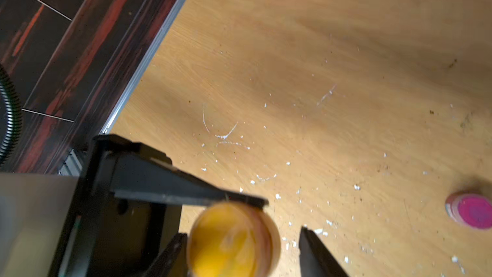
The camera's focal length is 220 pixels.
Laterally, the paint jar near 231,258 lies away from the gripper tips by 3 millimeters to the left.
